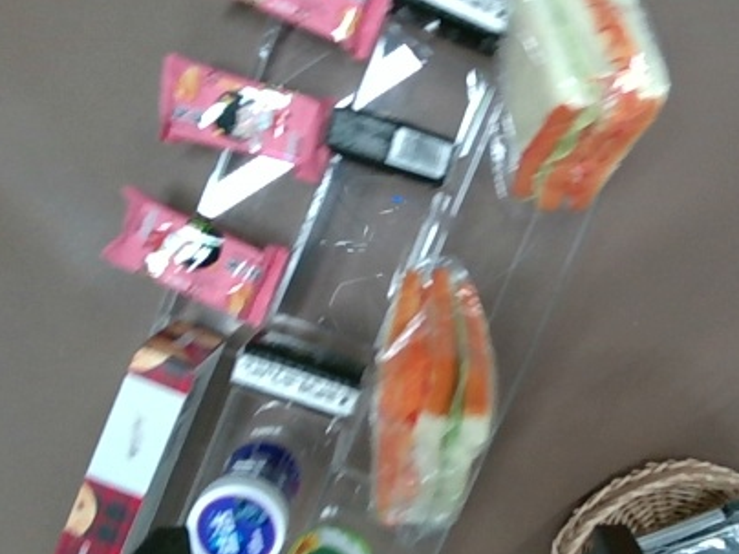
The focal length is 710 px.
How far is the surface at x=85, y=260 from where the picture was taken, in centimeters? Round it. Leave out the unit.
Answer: 57
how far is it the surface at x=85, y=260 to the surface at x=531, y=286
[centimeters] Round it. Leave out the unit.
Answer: 35
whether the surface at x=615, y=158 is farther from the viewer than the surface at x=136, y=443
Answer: no
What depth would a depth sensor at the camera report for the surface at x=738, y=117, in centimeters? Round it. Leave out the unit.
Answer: 52
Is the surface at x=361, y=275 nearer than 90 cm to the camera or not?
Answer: yes
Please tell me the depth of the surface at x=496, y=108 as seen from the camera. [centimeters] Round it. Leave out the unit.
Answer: 53
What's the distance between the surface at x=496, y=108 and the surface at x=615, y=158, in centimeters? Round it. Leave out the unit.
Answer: 21
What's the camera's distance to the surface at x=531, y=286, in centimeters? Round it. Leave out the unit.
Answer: 54
